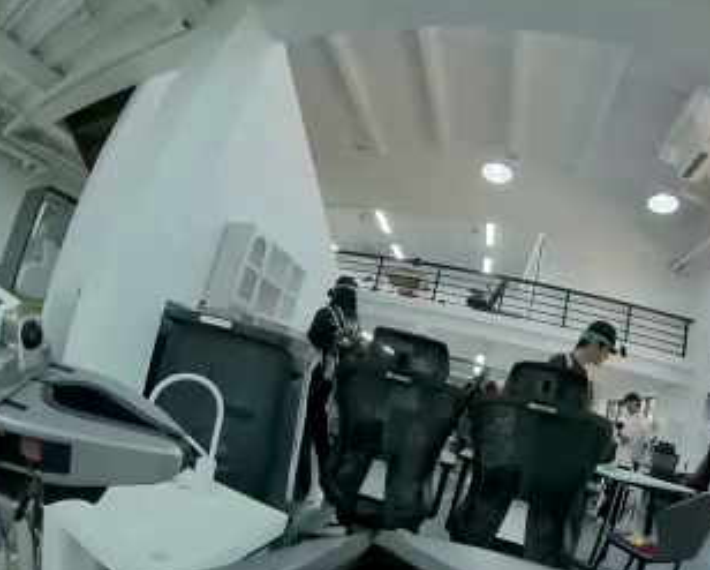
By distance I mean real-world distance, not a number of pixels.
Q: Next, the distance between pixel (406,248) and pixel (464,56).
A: Around 3.28 m, point to point.
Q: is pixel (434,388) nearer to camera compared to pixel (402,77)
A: Yes.
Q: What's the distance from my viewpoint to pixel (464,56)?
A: It's about 4.43 m away.
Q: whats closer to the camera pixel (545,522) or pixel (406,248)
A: It's pixel (545,522).
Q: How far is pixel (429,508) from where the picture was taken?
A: About 1.19 m from the camera.
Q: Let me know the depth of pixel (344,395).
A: 1.27 m, roughly.
